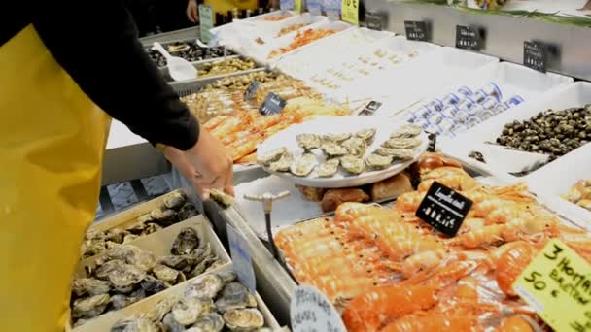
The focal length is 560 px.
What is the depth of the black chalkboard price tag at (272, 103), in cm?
270.1
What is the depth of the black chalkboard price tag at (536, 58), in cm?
253.4
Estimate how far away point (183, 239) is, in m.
1.928
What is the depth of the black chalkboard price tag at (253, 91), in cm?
297.5
